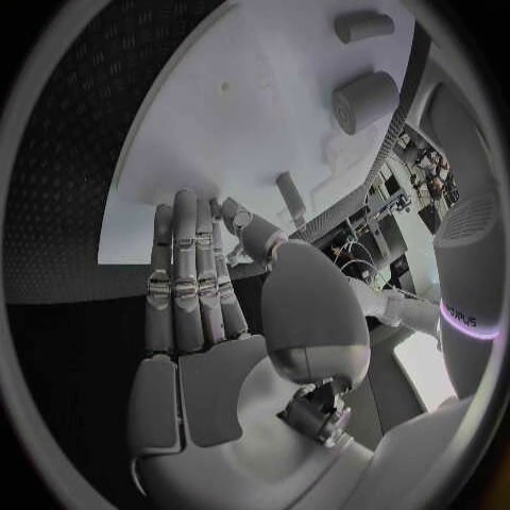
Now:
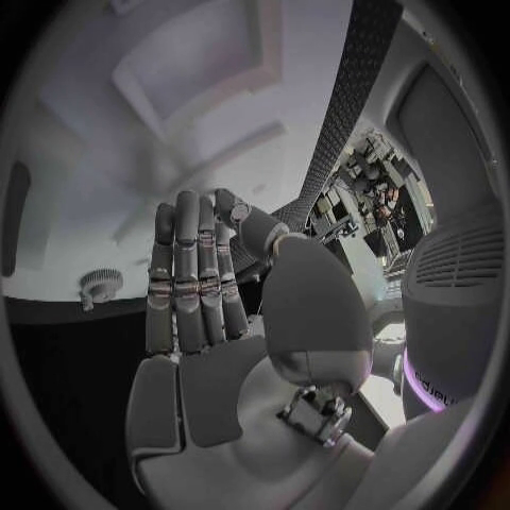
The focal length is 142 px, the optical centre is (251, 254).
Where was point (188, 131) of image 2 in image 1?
[332, 165]
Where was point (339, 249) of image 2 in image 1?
[393, 225]
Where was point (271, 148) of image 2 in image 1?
[356, 165]
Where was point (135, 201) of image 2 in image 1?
[300, 193]
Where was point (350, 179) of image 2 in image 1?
[399, 149]
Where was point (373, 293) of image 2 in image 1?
[429, 276]
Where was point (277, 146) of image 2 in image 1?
[359, 163]
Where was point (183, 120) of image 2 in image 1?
[333, 162]
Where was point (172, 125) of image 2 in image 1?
[329, 164]
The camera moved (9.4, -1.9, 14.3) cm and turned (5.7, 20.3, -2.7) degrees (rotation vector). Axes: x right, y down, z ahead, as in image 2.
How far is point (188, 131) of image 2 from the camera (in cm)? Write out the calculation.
In image 1: (332, 165)
Lens distortion: too large to triangulate
Depth ≈ 7.2 cm
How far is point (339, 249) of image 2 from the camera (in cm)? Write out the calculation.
In image 1: (393, 225)
Lens distortion: too large to triangulate
Depth ≈ 131.8 cm
